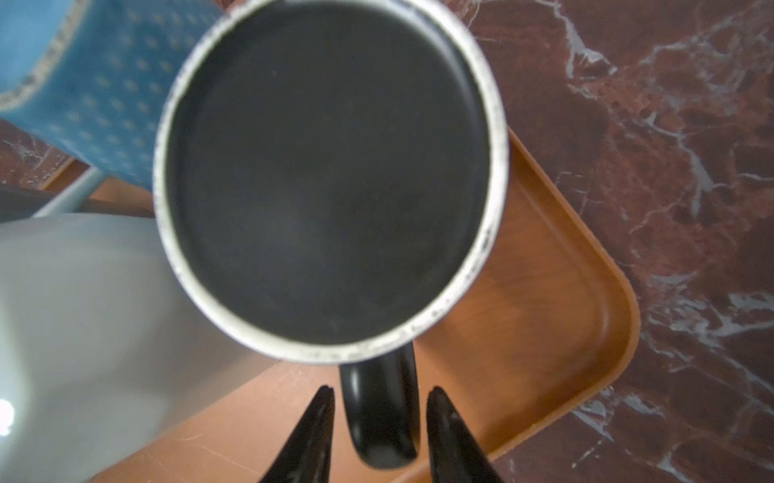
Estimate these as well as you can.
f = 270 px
Would the orange tray at x=533, y=343 be to the right of the fingers in this picture? True or false?
Answer: True.
Tell me: which way should the gripper move sideways to line up with the blue dotted mug at x=92, y=57, left or right?
Answer: Left.
For the orange tray at x=533, y=343 to reach the black mug at x=331, y=159, which vertical direction in the image does it need to move?
Answer: Up.
Would the fingertips move past the orange tray at x=533, y=343 with the gripper advancing 0.06 m? True or false?
Answer: True.
Is the orange tray at x=533, y=343 farther from the camera or closer to it than the black mug at x=331, y=159?
Answer: Farther.
Seen from the wrist camera, is moving the blue dotted mug at x=92, y=57 toward the black mug at x=331, y=159 a move to the right or to the left?
Answer: Right.
